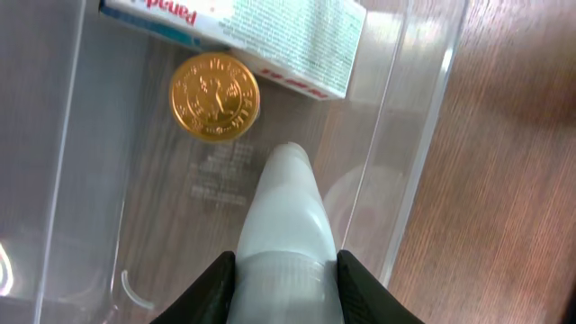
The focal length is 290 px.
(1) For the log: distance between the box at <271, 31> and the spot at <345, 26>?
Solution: About 4.7 cm.
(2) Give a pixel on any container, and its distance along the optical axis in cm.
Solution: <409, 135>, 20.3 cm
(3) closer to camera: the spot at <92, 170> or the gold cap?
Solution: The gold cap.
